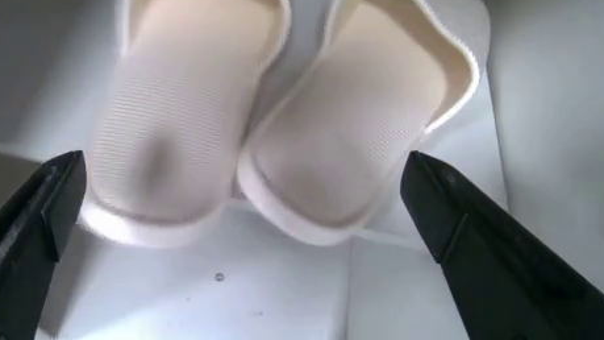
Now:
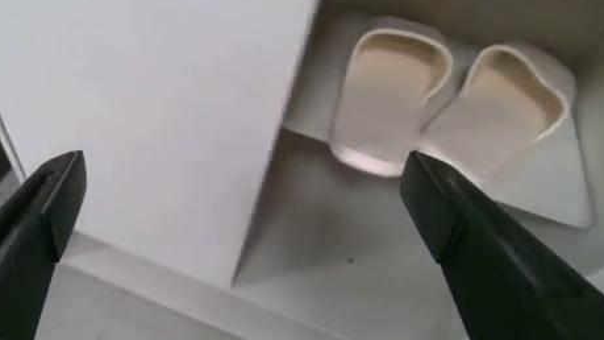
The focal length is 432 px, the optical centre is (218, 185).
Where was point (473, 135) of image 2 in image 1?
[334, 131]
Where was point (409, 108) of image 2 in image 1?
[229, 94]
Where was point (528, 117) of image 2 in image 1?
[422, 86]
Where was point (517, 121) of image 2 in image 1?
[405, 97]
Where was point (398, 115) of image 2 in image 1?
[208, 109]
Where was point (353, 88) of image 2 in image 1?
[131, 67]
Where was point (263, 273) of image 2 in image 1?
[98, 320]
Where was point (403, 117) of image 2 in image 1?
[217, 113]
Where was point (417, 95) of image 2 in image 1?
[243, 67]
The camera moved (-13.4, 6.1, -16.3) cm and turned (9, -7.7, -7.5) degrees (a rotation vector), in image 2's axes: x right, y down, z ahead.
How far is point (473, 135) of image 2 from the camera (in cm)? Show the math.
Same point in image 1: (334, 131)
Lens distortion: small
With the camera's turn undone = (334, 131) rotated by (-9, 7.7, 7.5) degrees = (400, 218)
Disparity in y = 218 - 135 = 83 px
Pixels from centre = 218 - 185 = 33 px
Depth = (focal length · move down - pixels from centre · move ahead) / disparity = (432 · 6.1 - 33 · (-16.3)) / 83 = (2635.2 - (-537.9)) / 83 = 3173.1 / 83 = 38.2 cm
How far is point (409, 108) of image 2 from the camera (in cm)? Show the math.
Same point in image 1: (229, 94)
Lens distortion: small
With the camera's turn undone = (229, 94) rotated by (-9, 7.7, 7.5) degrees = (294, 168)
Disparity in x = 294 - 409 = -115 px
Pixels from centre = 294 - 218 = 76 px
Depth = (focal length · move right - pixels from centre · move ahead) / disparity = (432 · (-13.4) - 76 · (-16.3)) / (-115) = (-5788.8 - (-1238.8)) / (-115) = -4550 / (-115) = 39.6 cm
